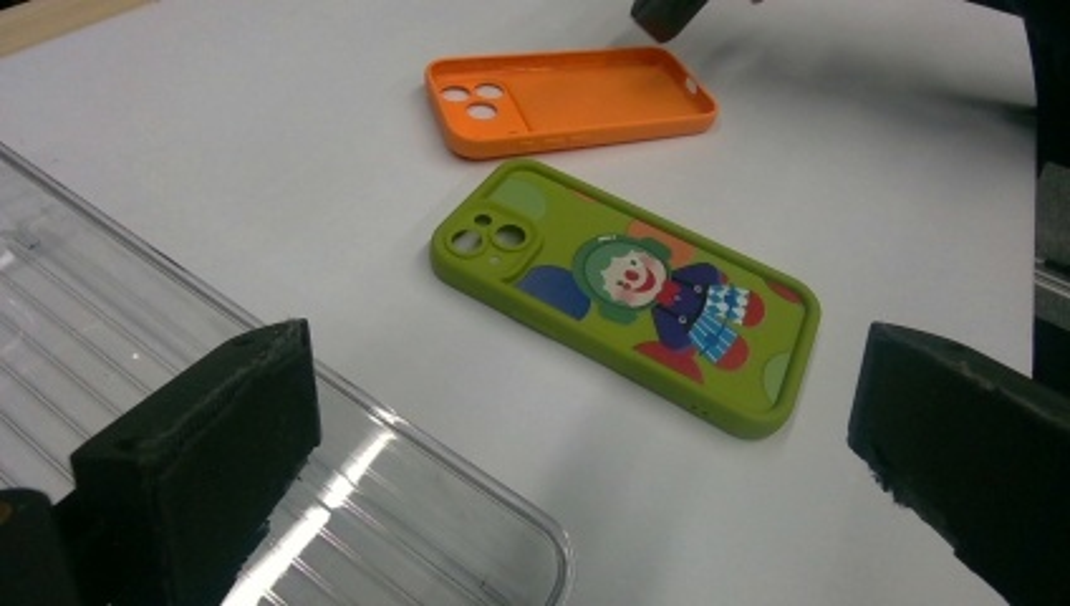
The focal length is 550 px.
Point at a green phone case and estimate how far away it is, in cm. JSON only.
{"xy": [690, 316], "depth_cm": 21.0}
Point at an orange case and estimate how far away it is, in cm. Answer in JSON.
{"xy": [521, 104], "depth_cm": 29.9}
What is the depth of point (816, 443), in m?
0.197
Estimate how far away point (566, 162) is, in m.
0.278
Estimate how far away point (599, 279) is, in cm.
21.8
